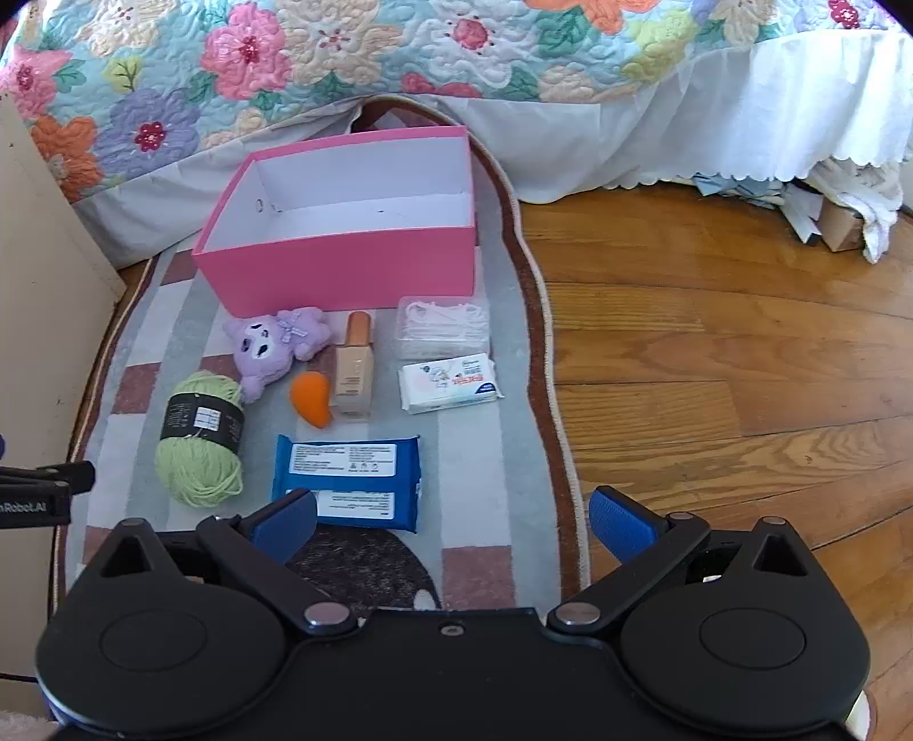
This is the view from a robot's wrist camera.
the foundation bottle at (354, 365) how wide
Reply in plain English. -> It's about 0.036 m across.
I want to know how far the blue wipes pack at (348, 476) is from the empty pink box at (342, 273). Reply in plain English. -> That's roughly 0.194 m.
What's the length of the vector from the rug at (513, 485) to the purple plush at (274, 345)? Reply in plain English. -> It comes to 0.262 m.
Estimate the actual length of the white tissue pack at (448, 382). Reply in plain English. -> Best guess, 0.086 m.
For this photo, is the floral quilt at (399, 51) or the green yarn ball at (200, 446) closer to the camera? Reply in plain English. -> The green yarn ball is the nearer one.
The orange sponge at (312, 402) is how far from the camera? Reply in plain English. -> The camera is 0.362 m from the orange sponge at (312, 402).
